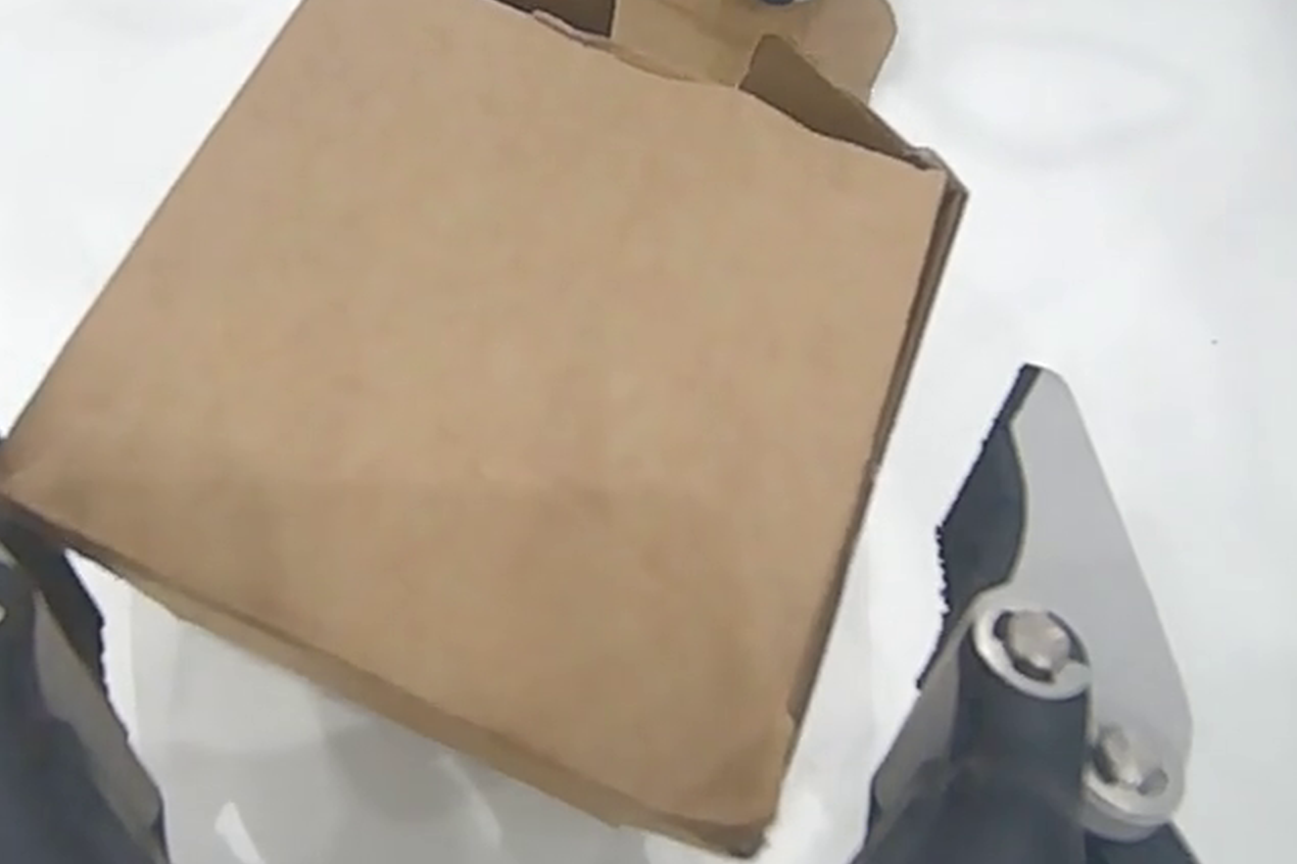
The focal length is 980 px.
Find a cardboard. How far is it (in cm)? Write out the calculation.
Location: (495, 376)
Endpoints: (198, 152), (876, 469)
Size in the image = √((876 - 198)² + (469 - 152)²) = 748 px
Actual size ≈ 7.9 cm
Depth = focal length × actual size / size in the image = 980 × 7.9 / 748 = 10.4 cm
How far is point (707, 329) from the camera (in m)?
0.101
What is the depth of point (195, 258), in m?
0.100
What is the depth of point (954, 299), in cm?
19.9
